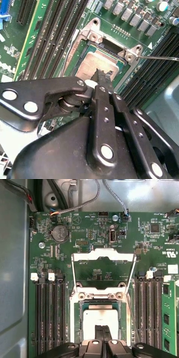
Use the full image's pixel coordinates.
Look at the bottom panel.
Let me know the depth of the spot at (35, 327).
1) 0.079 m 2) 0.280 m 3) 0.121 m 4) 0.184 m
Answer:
4)
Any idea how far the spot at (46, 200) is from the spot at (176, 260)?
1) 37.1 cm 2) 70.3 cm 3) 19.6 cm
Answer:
3)
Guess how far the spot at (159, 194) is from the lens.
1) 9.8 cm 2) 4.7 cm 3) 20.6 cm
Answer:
3)
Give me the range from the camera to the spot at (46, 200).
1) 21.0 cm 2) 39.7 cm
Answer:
1)
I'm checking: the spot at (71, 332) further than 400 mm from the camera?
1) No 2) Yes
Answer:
1)
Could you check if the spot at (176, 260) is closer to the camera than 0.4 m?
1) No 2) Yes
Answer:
2)
